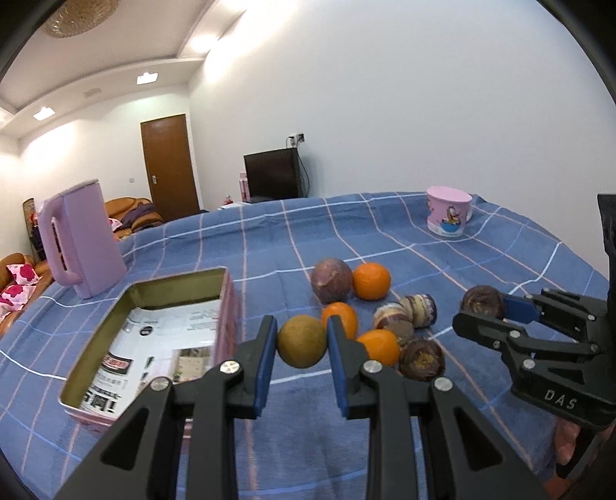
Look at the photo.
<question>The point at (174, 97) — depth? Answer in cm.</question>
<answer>307.2</answer>
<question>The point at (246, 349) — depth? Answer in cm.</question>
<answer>9.2</answer>
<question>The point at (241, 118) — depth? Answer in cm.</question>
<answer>216.2</answer>
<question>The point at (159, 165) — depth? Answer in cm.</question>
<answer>340.1</answer>
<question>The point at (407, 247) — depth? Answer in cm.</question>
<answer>37.2</answer>
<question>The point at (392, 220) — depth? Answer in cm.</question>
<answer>47.3</answer>
